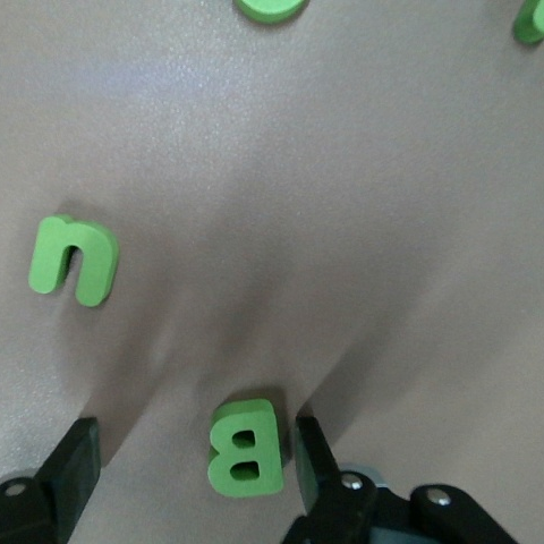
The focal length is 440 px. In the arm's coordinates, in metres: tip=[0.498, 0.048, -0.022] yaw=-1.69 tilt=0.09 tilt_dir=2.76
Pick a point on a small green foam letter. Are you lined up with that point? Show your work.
Small green foam letter: pixel (61, 232)
Where the gripper would land: (197, 433)
Offset right in the image ≈ -0.037 m
Offset up in the image ≈ 0.078 m
Image right, in the arm's axes = (cos(yaw), sin(yaw)) = (cos(-1.69), sin(-1.69)) = (-0.119, -0.993)
Image up, in the arm's axes = (-sin(yaw), cos(yaw)) = (0.993, -0.119)
Move = offset right × image right + offset up × image up = -0.037 × (-0.119, -0.993) + 0.078 × (0.993, -0.119) = (0.082, 0.027) m
Goal = tip + move = (0.498, 0.048) + (0.082, 0.027) = (0.580, 0.075) m
Distance to move = √(0.082² + 0.027²) = 0.086 m
Lined up (within 0.02 m)? 0.086 ≥ 0.02, so no
